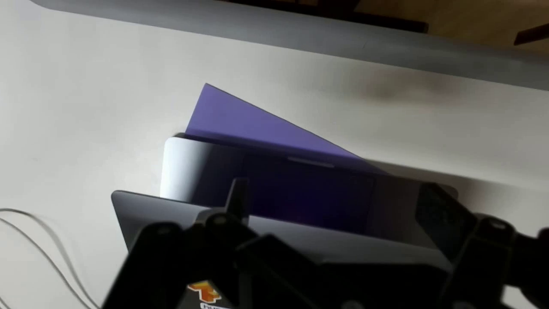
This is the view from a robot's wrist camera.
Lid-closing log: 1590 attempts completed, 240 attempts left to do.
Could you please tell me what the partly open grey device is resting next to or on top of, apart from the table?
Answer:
The grey device is resting partly over a flat, pointed purple item.
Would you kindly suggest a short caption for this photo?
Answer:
Gripper over a partly open laptop
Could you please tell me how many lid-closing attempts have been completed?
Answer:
1590 attempts
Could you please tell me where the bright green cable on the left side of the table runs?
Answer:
The cable on the left is white rather than green, and it curves down towards the bottom edge of the photo.
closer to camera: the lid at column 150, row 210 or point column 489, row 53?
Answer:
the lid at column 150, row 210
